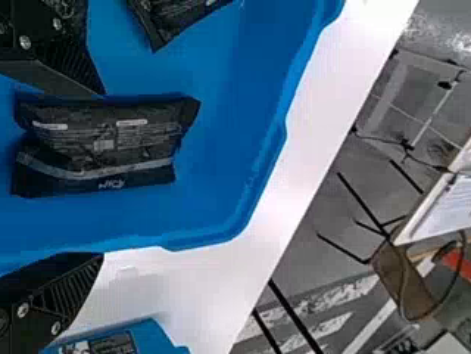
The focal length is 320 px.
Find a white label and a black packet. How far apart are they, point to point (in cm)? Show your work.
White label: pixel (44, 126), depth ~ 20.9 cm
Black packet: pixel (99, 145), depth ~ 22.9 cm
Difference in the image plane ~ 3.1 cm
Depth difference = 22.9 - 20.9 = 2.0 cm
Total distance = sqrt(difference in the image plane**2 + depth difference**2) = sqrt(3.1**2 + 2.0**2) = 3.7 cm
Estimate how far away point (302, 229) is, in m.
2.095
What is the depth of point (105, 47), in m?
0.226
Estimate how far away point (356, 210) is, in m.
2.292
